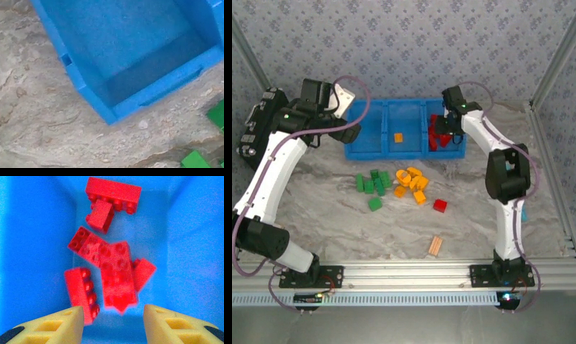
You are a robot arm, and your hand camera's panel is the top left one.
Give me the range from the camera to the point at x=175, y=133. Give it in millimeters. Approximately 382 mm
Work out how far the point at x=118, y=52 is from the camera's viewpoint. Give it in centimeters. Approximately 40.4 cm
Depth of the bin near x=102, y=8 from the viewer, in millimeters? Approximately 416 mm
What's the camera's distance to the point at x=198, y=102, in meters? Approximately 0.381 m
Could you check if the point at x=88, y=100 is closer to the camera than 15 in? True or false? True
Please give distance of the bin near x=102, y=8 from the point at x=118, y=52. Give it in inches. Approximately 2.5 in
